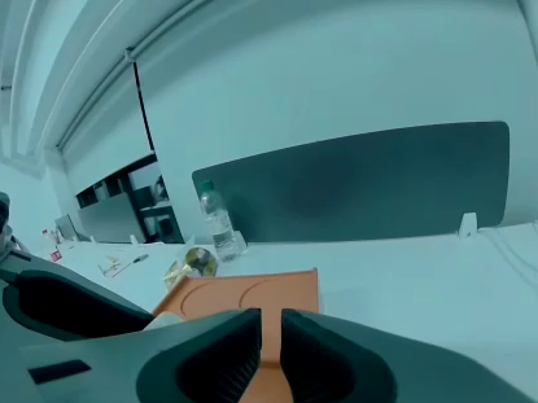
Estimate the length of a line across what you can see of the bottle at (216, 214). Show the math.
Physical size ≈ 21.7 cm
Edge pixels: (205, 182), (231, 258)
Size in pixels = √((231 - 205)² + (258 - 182)²) = 80 px
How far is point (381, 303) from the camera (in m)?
0.279
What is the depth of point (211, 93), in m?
0.731
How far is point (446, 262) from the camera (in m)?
0.303
